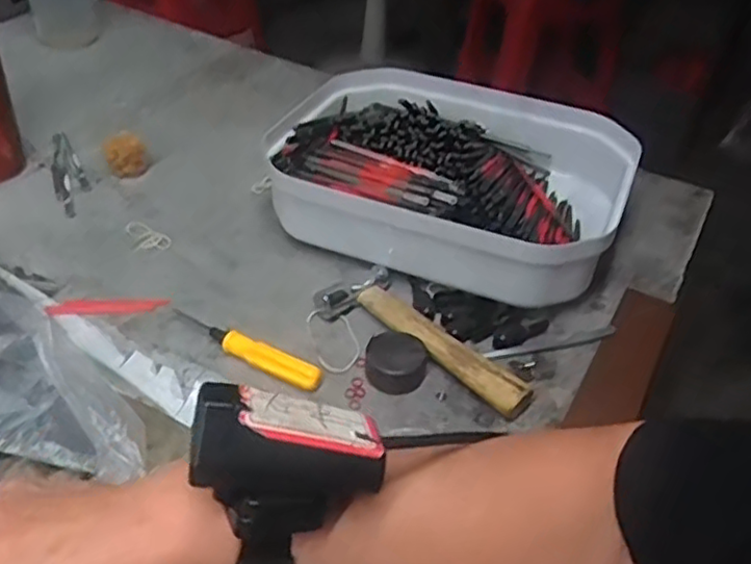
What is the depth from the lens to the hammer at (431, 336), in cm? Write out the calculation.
Edges: (321, 289), (532, 398)
Actual size across the line of sight: about 15.9 cm
Apparent size = sqrt((532 - 321)^2 + (398 - 289)^2) = 237 px
Focal length: about 710 px
Distance from the camera = focal length * actual size / apparent size = 710 * 15.9 / 237 = 47.6 cm
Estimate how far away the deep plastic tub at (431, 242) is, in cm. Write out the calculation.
Edges: (267, 131), (619, 226)
Actual size across the line of sight: about 30.0 cm
Apparent size = sqrt((619 - 267)^2 + (226 - 131)^2) = 365 px
Distance from the camera = focal length * actual size / apparent size = 710 * 30.0 / 365 = 58.4 cm
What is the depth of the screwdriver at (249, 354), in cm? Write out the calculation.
Edges: (173, 311), (322, 380)
Actual size across the line of sight: about 10.7 cm
Apparent size = sqrt((322 - 173)^2 + (380 - 311)^2) = 164 px
Distance from the camera = focal length * actual size / apparent size = 710 * 10.7 / 164 = 46.3 cm
